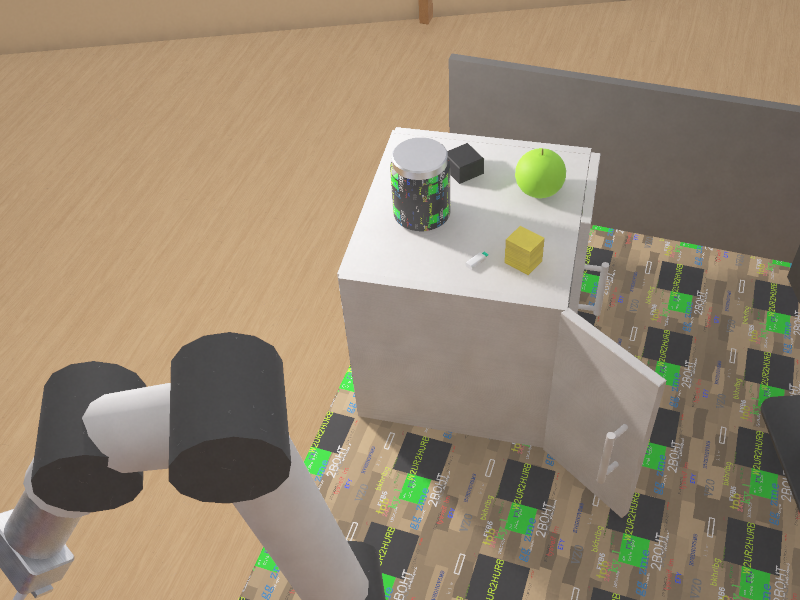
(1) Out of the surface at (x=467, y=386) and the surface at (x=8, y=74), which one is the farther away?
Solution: The surface at (x=8, y=74), I'd say.
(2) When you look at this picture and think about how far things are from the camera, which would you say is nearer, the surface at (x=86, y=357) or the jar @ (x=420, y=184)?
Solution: The jar @ (x=420, y=184) is closer to the camera.
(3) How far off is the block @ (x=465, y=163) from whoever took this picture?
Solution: About 1.28 metres.
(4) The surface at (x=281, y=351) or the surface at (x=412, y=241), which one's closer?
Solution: The surface at (x=412, y=241) is in front.
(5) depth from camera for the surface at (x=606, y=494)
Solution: Approximately 1.27 metres.
